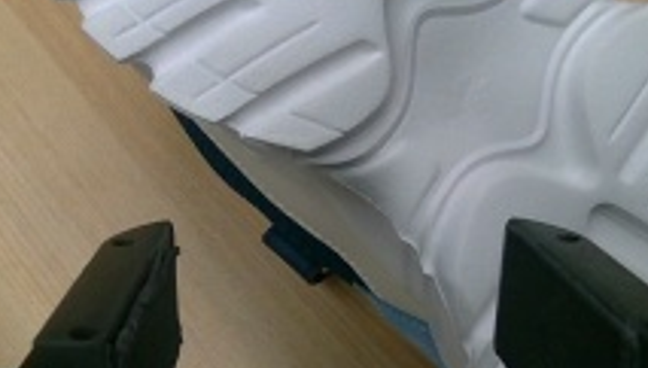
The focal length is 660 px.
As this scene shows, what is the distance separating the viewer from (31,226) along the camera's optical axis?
0.682ft

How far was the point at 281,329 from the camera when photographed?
0.660 ft

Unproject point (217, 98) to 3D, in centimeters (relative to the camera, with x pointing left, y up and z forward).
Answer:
(1.7, 1.3, 10.5)

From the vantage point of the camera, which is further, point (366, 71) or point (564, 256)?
point (366, 71)

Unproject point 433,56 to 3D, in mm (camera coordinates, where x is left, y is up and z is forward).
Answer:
(-20, 23, 124)

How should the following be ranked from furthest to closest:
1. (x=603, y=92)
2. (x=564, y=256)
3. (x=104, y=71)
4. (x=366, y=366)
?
(x=104, y=71), (x=366, y=366), (x=603, y=92), (x=564, y=256)

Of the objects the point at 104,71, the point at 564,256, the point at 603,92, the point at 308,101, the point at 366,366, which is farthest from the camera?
the point at 104,71

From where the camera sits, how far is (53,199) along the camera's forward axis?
210 millimetres

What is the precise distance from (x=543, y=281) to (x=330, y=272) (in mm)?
103

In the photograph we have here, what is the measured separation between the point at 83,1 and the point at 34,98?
0.428 feet

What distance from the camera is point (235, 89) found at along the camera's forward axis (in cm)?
10.6

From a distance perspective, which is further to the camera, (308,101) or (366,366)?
(366,366)

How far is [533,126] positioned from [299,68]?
49 mm

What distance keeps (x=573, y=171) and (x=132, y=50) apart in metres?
0.084

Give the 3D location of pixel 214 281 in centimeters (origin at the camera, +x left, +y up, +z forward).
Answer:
(3.4, -3.0, 20.4)

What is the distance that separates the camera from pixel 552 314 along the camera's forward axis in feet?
0.279

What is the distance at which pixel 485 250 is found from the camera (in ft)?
0.406

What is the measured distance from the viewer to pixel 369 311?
0.202 m

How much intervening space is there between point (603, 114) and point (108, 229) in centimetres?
14.7

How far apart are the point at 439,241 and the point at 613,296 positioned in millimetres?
48

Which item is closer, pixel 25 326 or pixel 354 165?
pixel 354 165

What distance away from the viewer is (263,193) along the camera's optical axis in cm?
15.9

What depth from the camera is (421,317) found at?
0.149 m
